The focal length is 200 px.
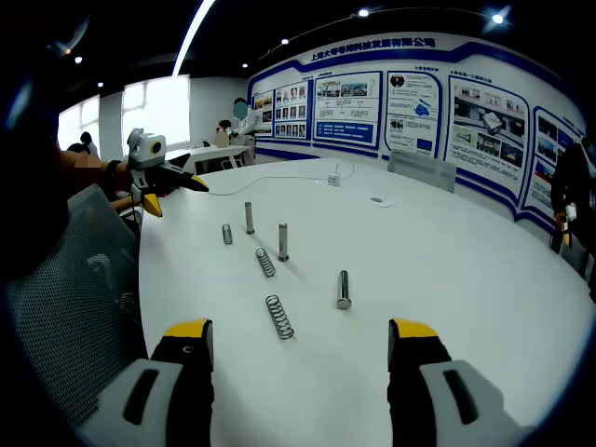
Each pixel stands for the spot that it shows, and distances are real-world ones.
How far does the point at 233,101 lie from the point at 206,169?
249.0 centimetres

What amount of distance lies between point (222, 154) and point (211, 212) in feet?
6.451

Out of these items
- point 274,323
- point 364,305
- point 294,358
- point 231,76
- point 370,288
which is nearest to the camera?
point 294,358

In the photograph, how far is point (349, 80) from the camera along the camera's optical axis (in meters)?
2.016

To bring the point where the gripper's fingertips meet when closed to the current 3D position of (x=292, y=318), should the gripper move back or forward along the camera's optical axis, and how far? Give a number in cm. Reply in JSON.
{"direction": "forward", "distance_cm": 7.1}

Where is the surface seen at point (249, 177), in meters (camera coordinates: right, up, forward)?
(-0.206, 0.209, 0.736)

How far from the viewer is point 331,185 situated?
64.1cm

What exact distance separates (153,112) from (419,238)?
4852mm

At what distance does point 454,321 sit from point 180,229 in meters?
0.498

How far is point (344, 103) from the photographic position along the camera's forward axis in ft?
7.346

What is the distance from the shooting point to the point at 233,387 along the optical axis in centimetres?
11.9

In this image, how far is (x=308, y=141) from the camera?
3.004m

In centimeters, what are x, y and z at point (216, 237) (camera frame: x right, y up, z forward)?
(-15.5, -1.2, 33.6)

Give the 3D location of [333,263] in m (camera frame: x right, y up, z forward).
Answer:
(0.048, -0.048, 0.285)

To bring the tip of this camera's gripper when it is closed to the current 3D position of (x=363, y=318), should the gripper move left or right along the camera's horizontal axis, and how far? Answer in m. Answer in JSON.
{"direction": "right", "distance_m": 0.065}

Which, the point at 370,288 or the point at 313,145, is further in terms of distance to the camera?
the point at 313,145

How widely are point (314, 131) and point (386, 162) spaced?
1319 mm

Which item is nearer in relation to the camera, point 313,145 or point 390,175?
point 390,175

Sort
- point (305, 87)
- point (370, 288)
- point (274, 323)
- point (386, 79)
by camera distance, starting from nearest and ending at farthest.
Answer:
point (274, 323)
point (370, 288)
point (386, 79)
point (305, 87)

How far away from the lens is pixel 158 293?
0.201m

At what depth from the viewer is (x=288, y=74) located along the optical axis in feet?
9.130

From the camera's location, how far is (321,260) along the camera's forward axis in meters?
0.289

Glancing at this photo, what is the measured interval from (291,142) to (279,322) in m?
3.604

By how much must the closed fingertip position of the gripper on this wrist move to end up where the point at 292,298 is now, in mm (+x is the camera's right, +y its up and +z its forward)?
(-14, -18, 96)

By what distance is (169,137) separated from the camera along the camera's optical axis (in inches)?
127.45

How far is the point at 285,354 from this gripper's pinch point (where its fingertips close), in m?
0.064
